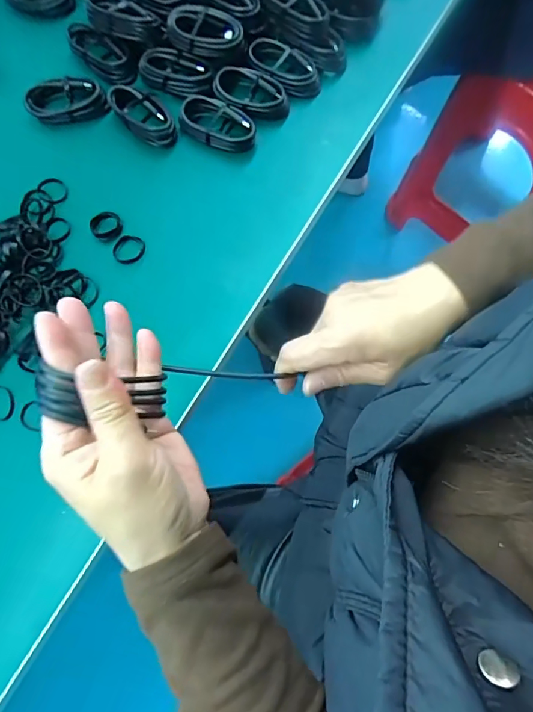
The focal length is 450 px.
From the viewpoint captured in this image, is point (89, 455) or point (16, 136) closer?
point (89, 455)

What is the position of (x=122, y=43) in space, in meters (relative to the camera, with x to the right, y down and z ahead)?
(-0.136, -0.296, 0.451)

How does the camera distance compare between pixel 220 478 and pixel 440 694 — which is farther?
pixel 220 478

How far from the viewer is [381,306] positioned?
280 mm

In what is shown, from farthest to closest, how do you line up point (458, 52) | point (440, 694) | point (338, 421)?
point (458, 52) → point (338, 421) → point (440, 694)

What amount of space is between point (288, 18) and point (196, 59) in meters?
0.094

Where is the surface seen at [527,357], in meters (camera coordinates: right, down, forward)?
(0.102, 0.001, 0.169)

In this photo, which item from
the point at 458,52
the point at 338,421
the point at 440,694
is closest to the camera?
the point at 440,694

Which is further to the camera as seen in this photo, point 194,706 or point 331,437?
point 331,437

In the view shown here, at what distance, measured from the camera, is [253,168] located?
440mm

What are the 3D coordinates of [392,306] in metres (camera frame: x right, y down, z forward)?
(0.079, -0.030, 0.278)

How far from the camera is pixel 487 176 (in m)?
1.219

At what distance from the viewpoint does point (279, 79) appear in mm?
439

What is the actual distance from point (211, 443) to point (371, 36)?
25.06 inches

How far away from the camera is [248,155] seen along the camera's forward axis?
0.435m

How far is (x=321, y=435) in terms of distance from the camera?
1.551ft

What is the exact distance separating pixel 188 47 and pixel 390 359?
0.362 metres

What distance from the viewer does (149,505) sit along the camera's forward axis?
0.731ft

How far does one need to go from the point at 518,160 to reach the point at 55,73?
1166 millimetres

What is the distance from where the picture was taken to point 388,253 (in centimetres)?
123.3

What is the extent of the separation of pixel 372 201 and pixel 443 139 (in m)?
0.257

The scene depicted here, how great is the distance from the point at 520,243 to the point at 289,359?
0.161 m

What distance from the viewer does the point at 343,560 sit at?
21.6cm
